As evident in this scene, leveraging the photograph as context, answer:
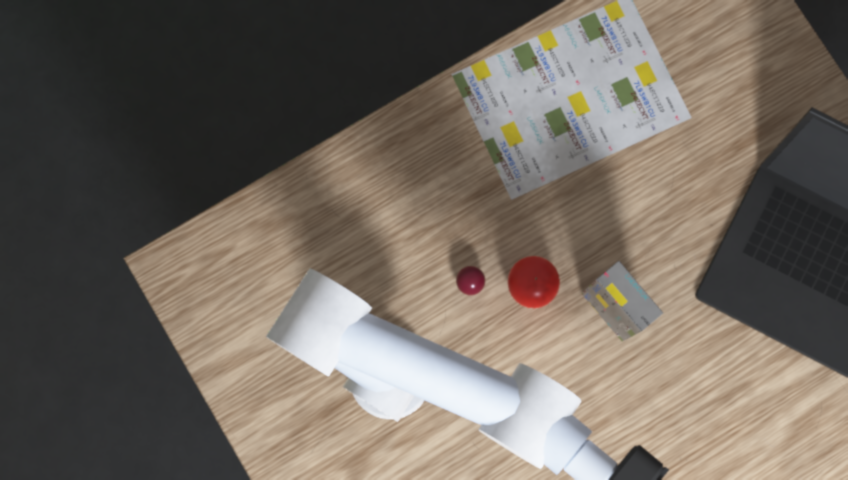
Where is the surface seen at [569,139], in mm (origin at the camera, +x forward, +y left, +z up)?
(1952, -216, 149)

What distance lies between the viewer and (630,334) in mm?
1814

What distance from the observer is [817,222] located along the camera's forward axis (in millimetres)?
1921

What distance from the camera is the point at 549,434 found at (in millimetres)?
1559

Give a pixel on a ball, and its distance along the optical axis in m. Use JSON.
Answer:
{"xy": [470, 280], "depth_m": 1.876}

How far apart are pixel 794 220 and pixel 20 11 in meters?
1.712

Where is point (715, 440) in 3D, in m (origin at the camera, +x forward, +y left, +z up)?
(1.884, -0.418, -0.287)

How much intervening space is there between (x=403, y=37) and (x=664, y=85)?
3.078ft

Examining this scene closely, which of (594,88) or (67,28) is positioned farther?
(67,28)

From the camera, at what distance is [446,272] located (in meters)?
1.921

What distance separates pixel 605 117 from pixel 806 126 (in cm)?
30.6

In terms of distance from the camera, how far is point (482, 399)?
155.4cm

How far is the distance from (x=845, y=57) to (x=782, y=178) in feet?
3.203

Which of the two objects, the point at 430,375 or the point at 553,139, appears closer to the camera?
the point at 430,375

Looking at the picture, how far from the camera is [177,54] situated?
278.2 cm

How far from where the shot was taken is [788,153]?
6.109ft

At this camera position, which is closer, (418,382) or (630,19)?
(418,382)

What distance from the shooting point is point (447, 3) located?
9.192 ft
